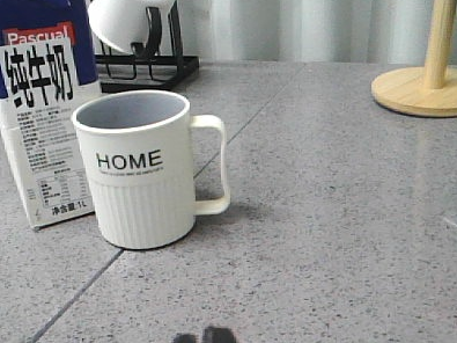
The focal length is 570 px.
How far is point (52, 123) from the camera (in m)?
0.424
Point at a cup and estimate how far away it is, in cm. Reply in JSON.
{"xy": [134, 137], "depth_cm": 37.0}
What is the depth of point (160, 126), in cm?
37.3
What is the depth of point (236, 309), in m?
0.355
